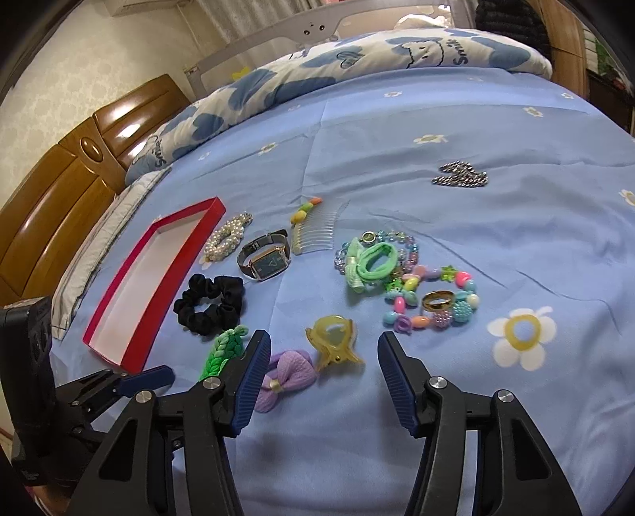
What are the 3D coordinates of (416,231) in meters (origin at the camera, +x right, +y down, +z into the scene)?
(0.082, -0.037, 0.202)

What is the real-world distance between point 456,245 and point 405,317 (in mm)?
81

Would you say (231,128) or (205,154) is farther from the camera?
(231,128)

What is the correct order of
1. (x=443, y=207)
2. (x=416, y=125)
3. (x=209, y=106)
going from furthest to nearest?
(x=209, y=106), (x=416, y=125), (x=443, y=207)

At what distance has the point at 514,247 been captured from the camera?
154 millimetres

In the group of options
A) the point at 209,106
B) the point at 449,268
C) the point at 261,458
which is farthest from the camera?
the point at 209,106

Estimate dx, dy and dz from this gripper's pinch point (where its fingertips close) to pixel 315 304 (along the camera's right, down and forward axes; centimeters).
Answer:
(-0.7, -1.2, 6.2)

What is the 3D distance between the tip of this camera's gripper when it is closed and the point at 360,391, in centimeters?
3.9

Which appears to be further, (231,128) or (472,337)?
(231,128)

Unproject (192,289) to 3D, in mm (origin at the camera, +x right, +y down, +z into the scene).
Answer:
(-135, 17, 228)

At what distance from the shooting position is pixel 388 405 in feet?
0.39

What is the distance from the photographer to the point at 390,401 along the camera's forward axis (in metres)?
0.12

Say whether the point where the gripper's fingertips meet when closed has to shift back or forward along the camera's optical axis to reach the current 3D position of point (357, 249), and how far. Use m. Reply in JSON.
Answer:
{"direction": "forward", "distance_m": 0.059}

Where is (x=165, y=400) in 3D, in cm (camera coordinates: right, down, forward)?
(-5.8, 4.7, 6.7)

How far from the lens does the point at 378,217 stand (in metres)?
0.23

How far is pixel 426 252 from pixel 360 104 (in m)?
0.48

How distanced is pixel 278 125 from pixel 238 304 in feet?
1.83

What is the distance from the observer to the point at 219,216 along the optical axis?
1.151ft

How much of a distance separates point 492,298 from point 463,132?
289 millimetres

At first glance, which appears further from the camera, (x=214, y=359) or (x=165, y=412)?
(x=214, y=359)

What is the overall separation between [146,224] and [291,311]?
1.843 feet

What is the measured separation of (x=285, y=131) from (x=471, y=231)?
486mm

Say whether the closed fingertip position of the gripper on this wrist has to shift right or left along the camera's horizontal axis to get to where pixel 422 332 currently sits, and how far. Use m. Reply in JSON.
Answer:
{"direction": "right", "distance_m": 0.063}

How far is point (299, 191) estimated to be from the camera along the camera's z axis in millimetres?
311

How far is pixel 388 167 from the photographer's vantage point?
28.0 cm

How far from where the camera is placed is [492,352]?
10.8cm

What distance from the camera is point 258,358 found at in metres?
0.10
